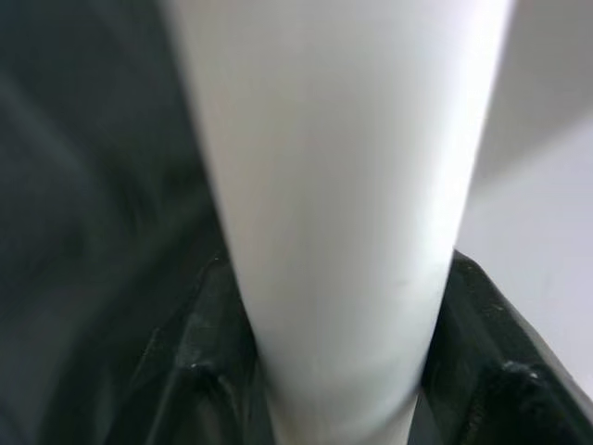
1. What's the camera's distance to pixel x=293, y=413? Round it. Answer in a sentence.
That's 0.07 metres.
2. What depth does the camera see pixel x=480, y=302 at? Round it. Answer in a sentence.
I'd estimate 0.06 metres.
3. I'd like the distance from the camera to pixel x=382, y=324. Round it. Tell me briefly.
Depth: 0.06 metres.
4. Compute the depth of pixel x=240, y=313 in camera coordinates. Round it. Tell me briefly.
About 0.06 metres from the camera.
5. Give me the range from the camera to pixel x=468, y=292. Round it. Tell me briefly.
0.07 metres from the camera.
